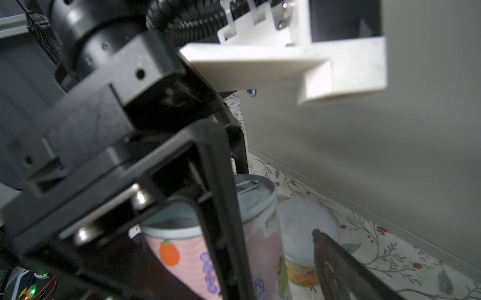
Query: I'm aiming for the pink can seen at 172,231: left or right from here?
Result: left
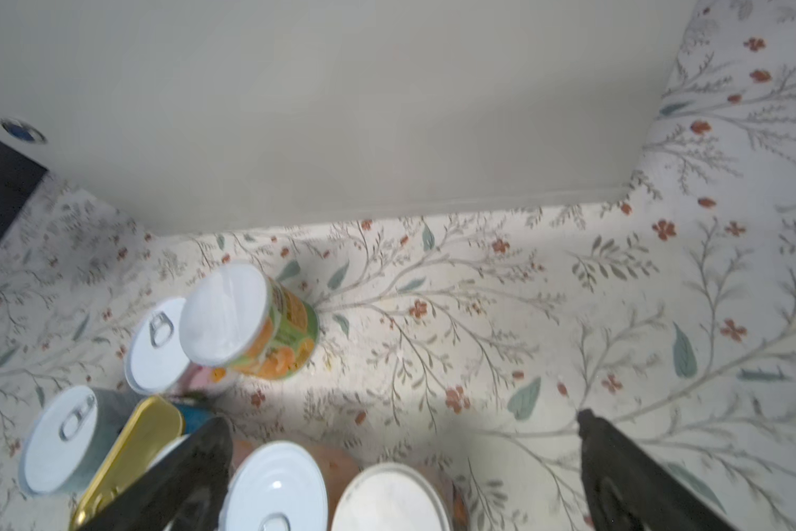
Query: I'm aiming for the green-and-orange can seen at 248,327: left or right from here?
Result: left
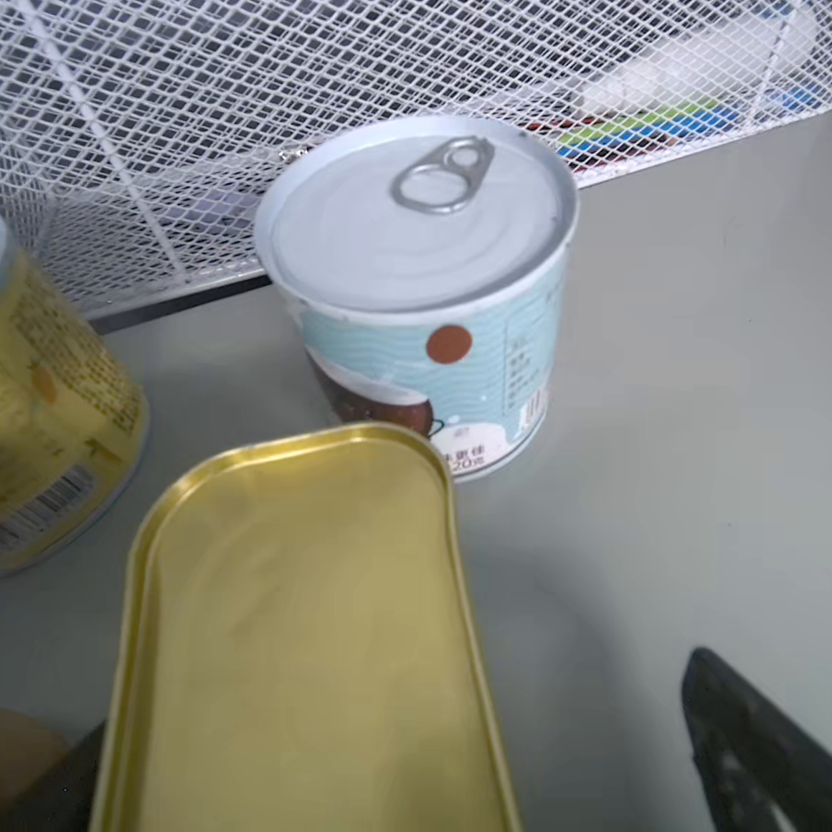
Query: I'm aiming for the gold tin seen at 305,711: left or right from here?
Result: left
